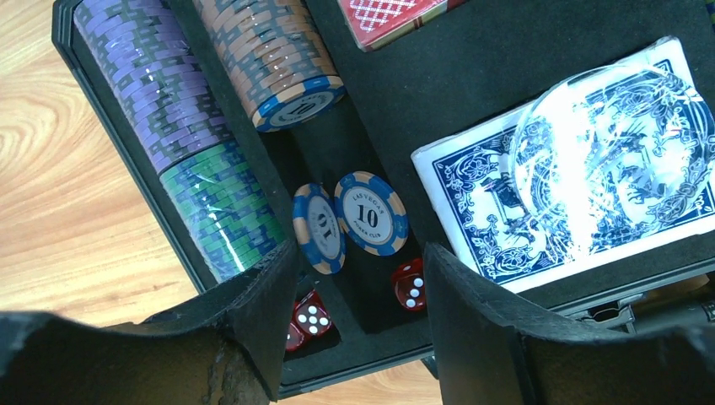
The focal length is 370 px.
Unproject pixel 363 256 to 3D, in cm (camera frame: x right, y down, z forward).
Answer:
(0.0, 2.5, 17.6)

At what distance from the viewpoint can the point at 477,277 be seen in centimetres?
10.5

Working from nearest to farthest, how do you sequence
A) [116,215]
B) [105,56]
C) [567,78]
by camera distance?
[567,78]
[105,56]
[116,215]

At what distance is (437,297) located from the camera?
0.396ft

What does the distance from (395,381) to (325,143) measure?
0.514 feet

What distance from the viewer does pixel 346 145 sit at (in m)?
0.17

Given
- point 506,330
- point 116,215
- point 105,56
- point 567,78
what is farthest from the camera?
point 116,215

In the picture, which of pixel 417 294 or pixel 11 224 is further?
pixel 11 224

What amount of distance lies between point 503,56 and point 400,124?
0.04 meters

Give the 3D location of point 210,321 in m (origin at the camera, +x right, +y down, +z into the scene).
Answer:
(-0.030, 0.022, 0.070)

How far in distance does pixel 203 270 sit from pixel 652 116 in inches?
7.34

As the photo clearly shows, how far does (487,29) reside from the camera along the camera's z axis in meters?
0.12

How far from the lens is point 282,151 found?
0.16 meters

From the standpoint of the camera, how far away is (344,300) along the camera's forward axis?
0.16 meters

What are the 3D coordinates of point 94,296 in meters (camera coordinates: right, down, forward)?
(-0.193, 0.065, 0.258)

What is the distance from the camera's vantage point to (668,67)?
0.364 ft

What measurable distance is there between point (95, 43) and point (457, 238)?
15.7 centimetres

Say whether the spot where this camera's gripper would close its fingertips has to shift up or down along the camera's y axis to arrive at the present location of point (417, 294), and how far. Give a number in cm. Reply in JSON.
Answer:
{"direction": "down", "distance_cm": 2.1}

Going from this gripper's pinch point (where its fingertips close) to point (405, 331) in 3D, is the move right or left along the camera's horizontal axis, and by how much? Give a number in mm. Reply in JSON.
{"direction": "right", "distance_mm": 20}

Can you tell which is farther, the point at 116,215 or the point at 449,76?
the point at 116,215

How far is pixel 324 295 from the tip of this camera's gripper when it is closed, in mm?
32

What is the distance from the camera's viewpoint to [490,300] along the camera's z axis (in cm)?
8.7

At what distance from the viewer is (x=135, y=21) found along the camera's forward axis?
0.14 m

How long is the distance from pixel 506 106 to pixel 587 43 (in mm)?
31

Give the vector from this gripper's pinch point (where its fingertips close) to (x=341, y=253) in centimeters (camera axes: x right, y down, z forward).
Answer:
(-0.9, 0.4, 1.2)

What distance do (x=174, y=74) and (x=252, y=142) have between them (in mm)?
38

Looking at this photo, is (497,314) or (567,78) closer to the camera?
(497,314)
